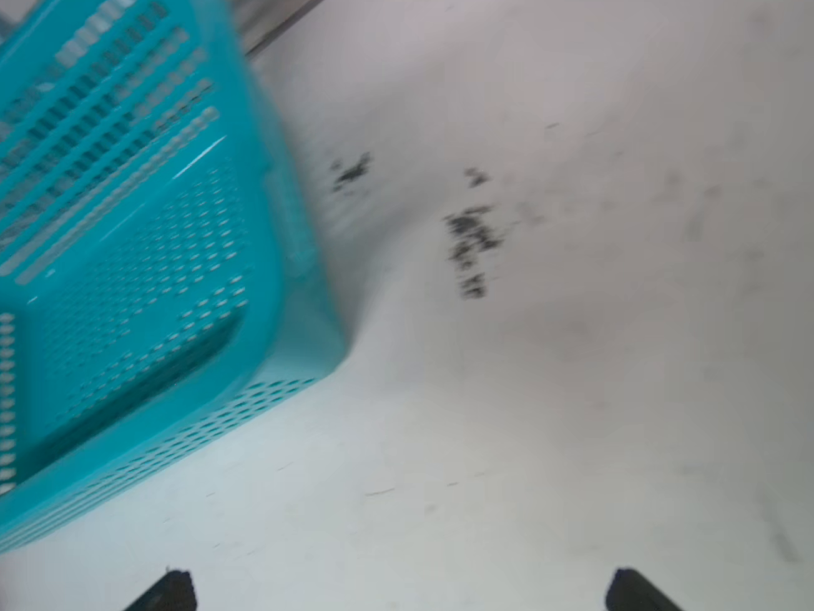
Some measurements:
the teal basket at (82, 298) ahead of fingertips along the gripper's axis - 10.2 inches
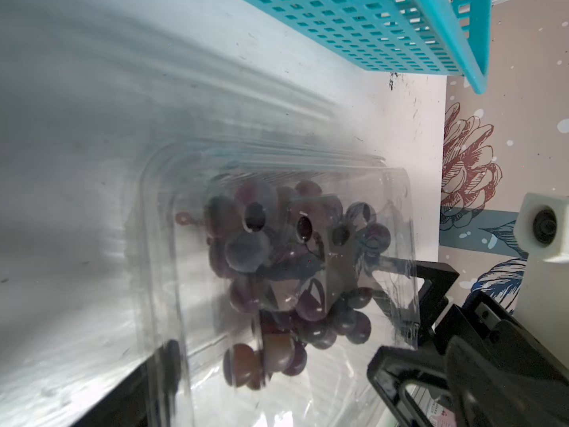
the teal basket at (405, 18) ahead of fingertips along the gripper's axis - 3.9 inches
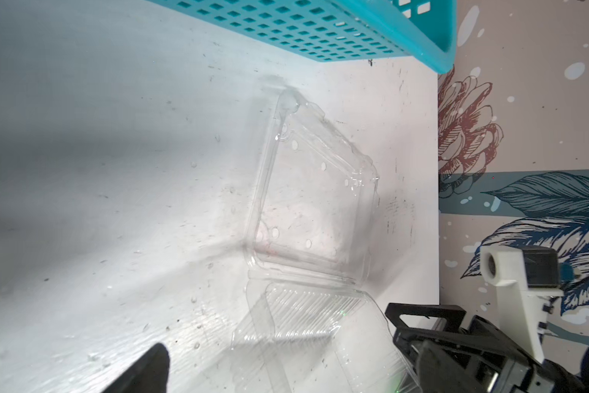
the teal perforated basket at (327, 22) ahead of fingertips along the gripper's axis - 4.2 inches
